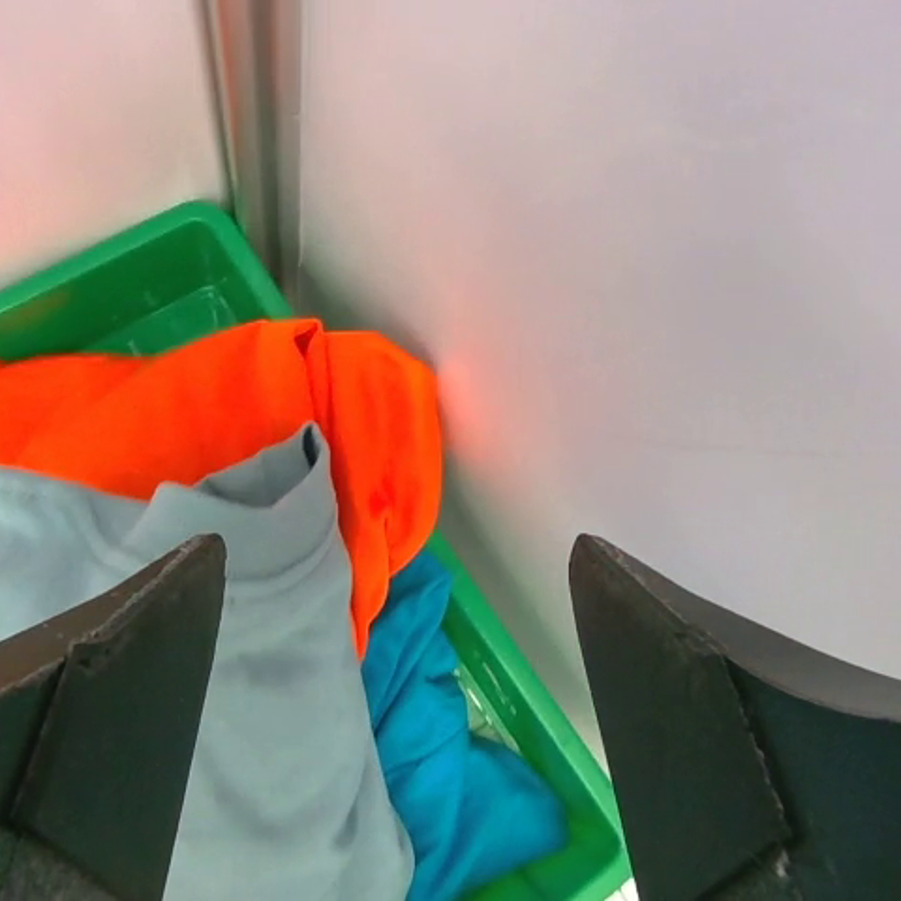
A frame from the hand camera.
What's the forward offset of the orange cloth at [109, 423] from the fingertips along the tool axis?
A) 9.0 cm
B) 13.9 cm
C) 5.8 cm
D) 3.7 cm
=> B)
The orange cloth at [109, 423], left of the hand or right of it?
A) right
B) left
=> B)
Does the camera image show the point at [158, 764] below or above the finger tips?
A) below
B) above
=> A)
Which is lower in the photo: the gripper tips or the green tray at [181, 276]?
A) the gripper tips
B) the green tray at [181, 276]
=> A)
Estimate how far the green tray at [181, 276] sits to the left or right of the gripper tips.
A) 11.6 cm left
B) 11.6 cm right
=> A)
